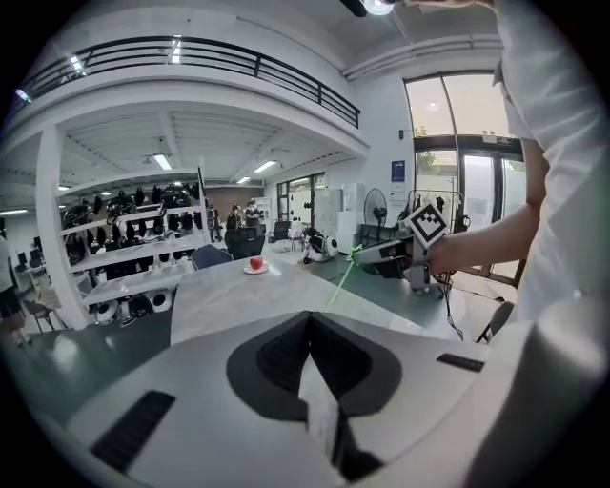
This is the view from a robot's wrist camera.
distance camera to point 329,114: 203 cm
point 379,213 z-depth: 230 cm
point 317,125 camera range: 201 cm
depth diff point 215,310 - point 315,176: -428 cm
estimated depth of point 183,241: 142 cm
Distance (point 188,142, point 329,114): 289 cm
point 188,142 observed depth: 214 cm
